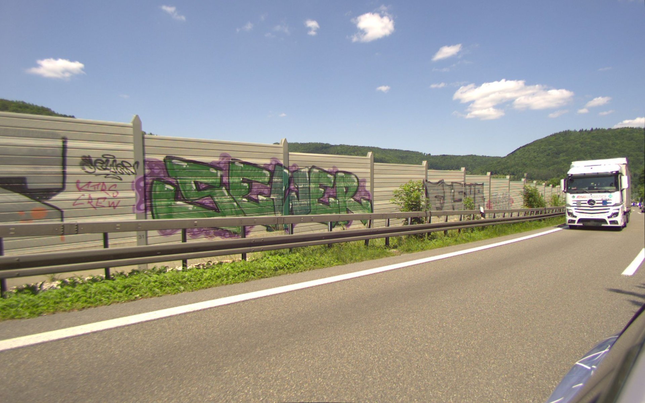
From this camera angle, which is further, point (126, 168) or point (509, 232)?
point (509, 232)

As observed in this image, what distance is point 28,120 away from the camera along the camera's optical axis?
6.23 metres

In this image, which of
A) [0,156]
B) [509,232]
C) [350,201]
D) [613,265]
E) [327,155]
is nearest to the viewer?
[0,156]

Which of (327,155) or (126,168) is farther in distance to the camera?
(327,155)

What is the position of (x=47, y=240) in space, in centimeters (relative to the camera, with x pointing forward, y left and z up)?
(647, 524, -81)

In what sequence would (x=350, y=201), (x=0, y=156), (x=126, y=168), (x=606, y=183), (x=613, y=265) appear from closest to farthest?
(x=0, y=156), (x=126, y=168), (x=613, y=265), (x=350, y=201), (x=606, y=183)

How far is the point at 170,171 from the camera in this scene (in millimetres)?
7874

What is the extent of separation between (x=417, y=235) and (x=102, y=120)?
10364mm

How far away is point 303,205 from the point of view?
10553 mm

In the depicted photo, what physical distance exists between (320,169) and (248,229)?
125 inches

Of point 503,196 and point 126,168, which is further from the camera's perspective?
point 503,196

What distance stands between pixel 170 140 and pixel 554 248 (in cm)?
1201

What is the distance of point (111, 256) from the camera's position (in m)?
5.54

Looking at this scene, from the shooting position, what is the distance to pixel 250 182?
929 centimetres

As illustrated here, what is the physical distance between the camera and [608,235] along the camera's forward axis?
14753mm

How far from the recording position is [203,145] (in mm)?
8387

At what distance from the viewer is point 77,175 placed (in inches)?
266

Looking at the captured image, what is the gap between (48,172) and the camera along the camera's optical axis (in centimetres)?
646

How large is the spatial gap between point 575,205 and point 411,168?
11685mm

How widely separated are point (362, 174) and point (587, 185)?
16130 millimetres

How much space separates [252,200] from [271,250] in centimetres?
175

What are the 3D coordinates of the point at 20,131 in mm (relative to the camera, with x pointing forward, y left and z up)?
(6172, 5506, 1178)

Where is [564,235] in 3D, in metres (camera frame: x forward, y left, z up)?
(14.66, -10.85, -1.62)
